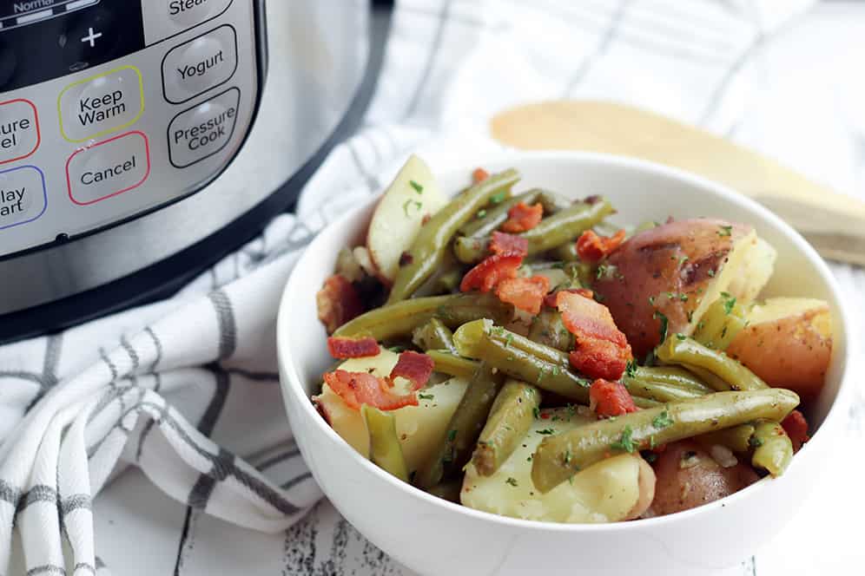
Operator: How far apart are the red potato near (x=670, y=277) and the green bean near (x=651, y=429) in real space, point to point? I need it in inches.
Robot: about 2.2 inches
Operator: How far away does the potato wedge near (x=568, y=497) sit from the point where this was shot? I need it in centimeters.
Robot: about 40.5 centimeters
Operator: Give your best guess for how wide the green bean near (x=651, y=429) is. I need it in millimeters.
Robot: about 9 millimeters
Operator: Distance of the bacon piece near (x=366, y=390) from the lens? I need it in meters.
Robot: about 0.426 meters
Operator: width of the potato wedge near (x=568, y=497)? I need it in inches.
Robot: about 1.1 inches
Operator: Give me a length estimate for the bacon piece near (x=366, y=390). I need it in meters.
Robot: about 0.026 meters
